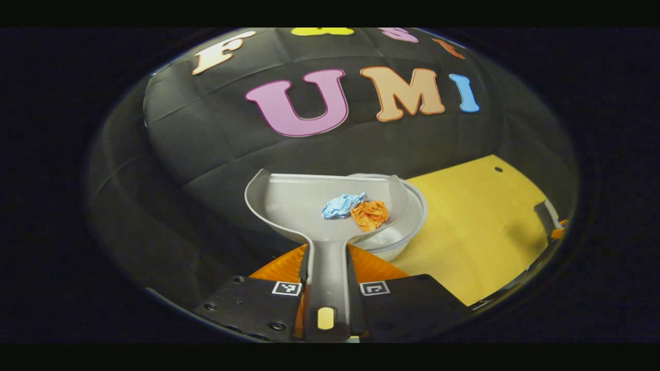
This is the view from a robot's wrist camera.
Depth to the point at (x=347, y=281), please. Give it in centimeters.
Close to 7.7 cm.
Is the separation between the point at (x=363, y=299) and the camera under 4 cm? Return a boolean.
False
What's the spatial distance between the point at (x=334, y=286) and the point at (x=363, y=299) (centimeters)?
Close to 4.0 cm.
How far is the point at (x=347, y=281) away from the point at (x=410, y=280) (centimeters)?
I get 3.4 cm.
